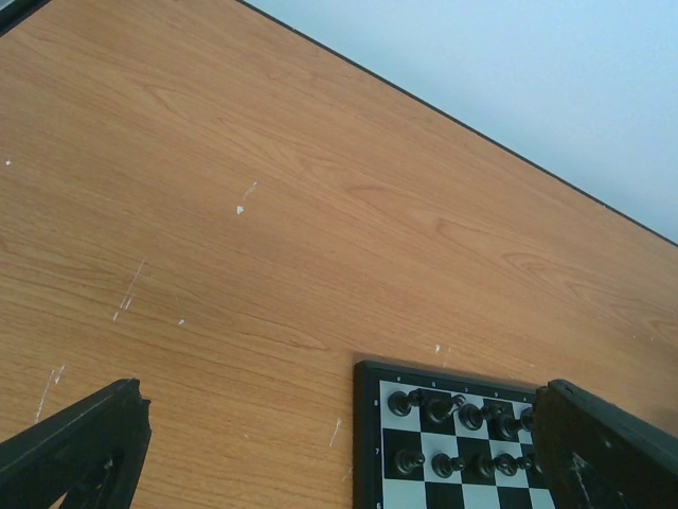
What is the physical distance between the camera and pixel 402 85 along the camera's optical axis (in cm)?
57.9

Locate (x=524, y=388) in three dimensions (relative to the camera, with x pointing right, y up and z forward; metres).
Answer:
(0.165, -0.116, 0.359)

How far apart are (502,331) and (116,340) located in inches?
13.19

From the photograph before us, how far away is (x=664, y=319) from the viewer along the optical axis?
0.545 meters

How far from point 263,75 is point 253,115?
0.214 feet

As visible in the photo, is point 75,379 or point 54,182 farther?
point 54,182

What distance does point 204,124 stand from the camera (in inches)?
14.65

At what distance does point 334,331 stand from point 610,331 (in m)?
0.362

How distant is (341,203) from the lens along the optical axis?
0.396 meters

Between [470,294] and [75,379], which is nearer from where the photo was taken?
[75,379]

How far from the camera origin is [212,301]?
29.4cm

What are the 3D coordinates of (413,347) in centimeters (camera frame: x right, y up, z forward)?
(6.6, -7.7, 35.0)

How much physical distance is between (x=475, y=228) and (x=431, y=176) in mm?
77

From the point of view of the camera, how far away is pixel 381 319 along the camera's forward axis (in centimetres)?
34.9

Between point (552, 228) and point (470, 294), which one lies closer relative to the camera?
point (470, 294)

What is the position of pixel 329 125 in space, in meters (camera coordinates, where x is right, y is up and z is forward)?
(-0.006, 0.140, 0.446)

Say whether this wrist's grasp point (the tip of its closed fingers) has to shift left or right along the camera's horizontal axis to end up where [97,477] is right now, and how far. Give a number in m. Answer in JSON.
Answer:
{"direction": "left", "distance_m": 0.048}

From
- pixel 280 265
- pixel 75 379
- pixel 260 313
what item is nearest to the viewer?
pixel 75 379

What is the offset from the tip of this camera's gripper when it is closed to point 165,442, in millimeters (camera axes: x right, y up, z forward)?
(-101, -74, 145)

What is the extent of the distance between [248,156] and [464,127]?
0.329 metres

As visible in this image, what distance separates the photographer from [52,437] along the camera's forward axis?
0.213ft

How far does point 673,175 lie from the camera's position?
0.617 meters

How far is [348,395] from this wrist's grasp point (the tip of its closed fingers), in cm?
21.9

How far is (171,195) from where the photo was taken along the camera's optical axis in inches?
12.67

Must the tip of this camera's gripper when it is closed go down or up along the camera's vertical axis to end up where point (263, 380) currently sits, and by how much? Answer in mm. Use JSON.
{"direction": "down", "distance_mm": 50}

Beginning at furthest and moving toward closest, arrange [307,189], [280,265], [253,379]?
1. [307,189]
2. [280,265]
3. [253,379]

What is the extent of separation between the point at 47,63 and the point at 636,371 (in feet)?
2.156
